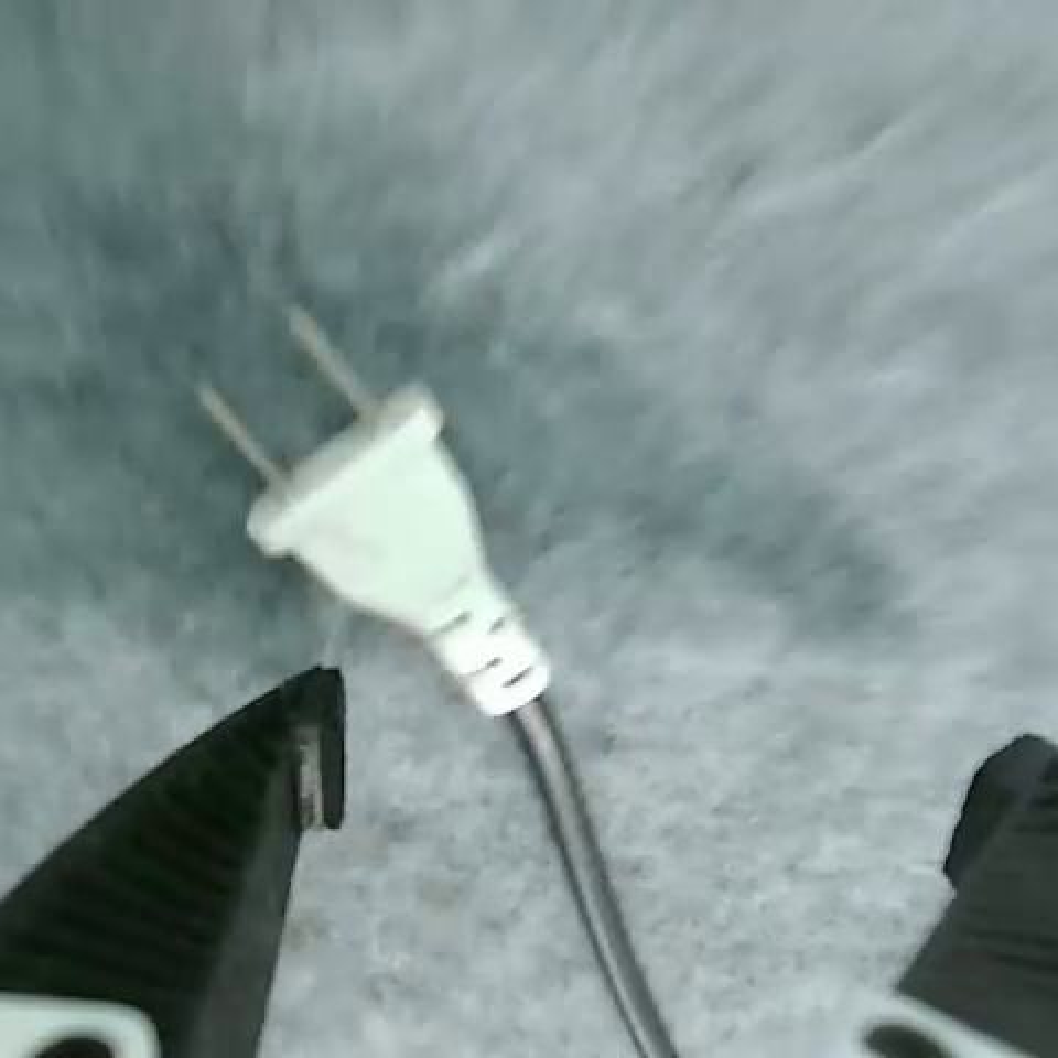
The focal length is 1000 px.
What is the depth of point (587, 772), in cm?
13.8
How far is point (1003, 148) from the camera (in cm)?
11.1
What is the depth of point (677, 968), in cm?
15.0
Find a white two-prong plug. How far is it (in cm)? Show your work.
Location: (373, 512)
Edges: (290, 556), (466, 481)
Span in the image = √((466 − 290)² + (556 − 481)²) = 191 px
Actual span ≈ 2.2 cm
Depth = focal length × actual span / span in the image = 1000 × 2.2 / 191 = 11.5 cm
